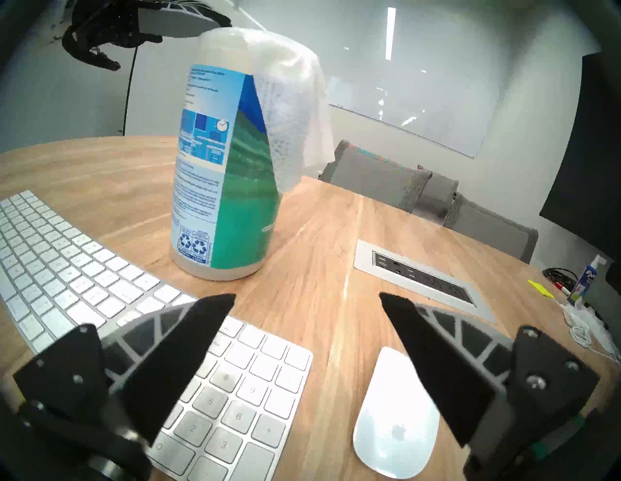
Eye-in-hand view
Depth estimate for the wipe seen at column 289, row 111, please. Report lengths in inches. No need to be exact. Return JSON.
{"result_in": 6}

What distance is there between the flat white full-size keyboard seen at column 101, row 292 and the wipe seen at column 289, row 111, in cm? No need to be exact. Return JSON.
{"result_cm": 20}

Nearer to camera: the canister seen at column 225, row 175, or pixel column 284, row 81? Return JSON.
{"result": "pixel column 284, row 81"}

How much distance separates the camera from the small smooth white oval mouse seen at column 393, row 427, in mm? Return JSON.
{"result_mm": 134}

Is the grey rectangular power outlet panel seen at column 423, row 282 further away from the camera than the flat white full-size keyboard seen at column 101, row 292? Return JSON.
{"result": true}

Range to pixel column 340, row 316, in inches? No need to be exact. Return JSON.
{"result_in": 9}

